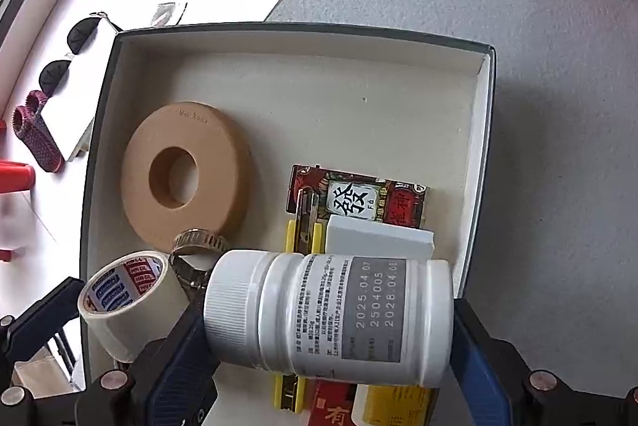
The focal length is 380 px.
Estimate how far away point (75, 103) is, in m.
0.658
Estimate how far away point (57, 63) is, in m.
0.644
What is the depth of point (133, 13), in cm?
84.3
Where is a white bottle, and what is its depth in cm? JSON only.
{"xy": [326, 313], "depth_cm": 9.8}
